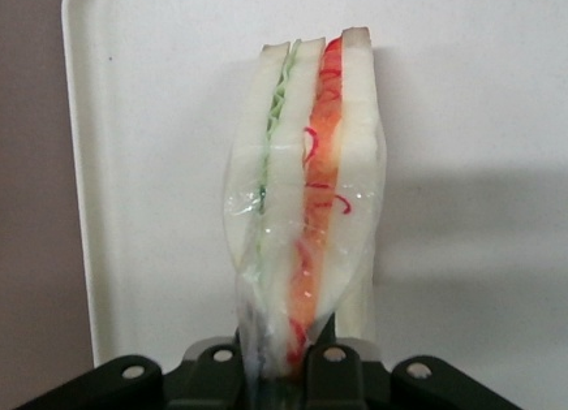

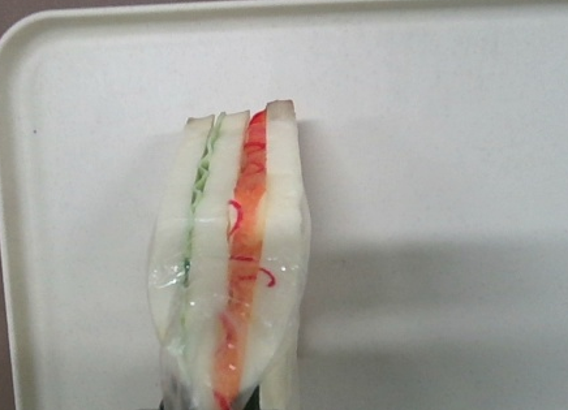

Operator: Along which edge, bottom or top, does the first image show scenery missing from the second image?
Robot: Bottom
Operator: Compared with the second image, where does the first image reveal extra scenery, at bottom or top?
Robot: Bottom
